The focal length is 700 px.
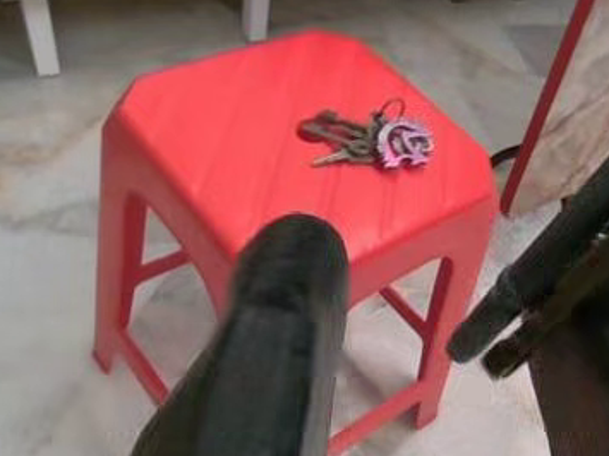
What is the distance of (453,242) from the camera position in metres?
0.639

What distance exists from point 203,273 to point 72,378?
452mm

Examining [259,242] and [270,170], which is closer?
[259,242]

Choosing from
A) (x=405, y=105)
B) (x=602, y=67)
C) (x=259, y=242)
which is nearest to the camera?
(x=259, y=242)

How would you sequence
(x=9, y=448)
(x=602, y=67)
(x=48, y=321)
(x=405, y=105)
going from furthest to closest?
(x=48, y=321), (x=9, y=448), (x=602, y=67), (x=405, y=105)

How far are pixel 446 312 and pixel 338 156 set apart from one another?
0.252 metres

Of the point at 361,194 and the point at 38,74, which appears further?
the point at 38,74

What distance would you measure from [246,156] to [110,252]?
0.261 meters

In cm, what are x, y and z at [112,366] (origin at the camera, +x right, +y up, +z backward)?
(-25.2, -18.4, -94.8)

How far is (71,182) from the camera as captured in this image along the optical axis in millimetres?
1156

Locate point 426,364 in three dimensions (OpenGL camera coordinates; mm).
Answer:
(146, -165, -820)

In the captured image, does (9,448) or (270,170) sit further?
(9,448)

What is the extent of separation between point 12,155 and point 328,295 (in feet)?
3.937

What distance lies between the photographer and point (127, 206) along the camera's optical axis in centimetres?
70.0

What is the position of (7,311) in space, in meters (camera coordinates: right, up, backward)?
(-0.401, -0.114, -0.992)

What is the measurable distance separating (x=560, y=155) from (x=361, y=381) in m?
0.412

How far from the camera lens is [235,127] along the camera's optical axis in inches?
24.15

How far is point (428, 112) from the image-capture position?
0.662 metres

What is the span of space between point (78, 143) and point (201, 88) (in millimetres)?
639

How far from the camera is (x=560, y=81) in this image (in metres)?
0.738

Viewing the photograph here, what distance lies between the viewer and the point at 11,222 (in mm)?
1092

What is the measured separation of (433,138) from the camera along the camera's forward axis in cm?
63.7

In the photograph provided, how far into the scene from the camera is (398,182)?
23.28 inches
